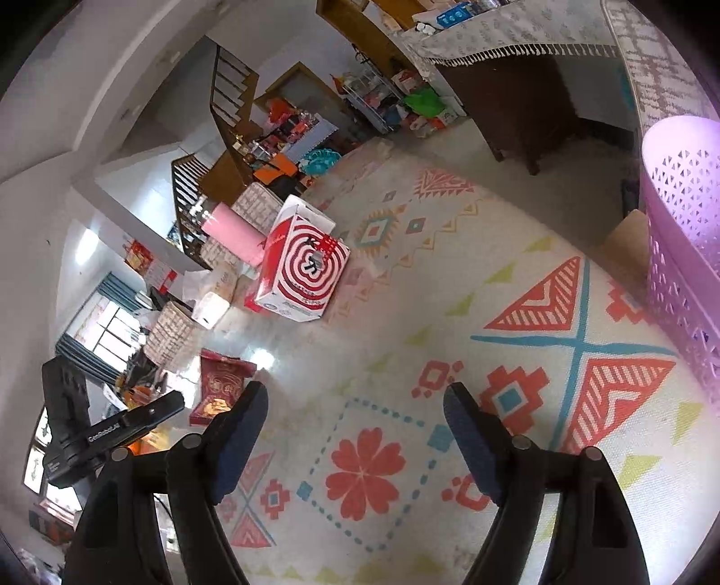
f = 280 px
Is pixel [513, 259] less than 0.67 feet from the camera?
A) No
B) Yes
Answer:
B) Yes
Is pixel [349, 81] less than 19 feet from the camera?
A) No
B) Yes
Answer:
B) Yes
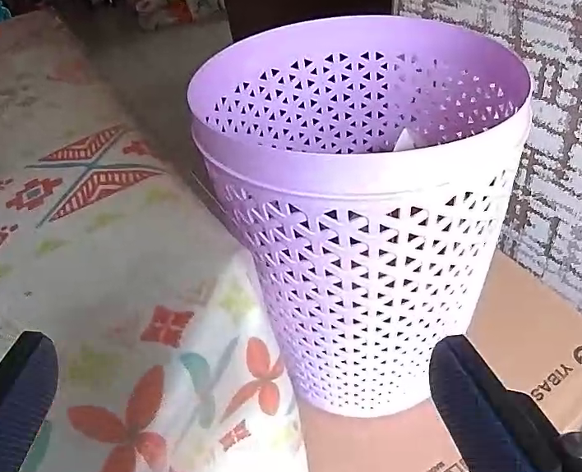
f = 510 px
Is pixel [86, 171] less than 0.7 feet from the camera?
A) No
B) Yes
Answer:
A) No
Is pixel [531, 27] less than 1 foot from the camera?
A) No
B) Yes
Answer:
A) No
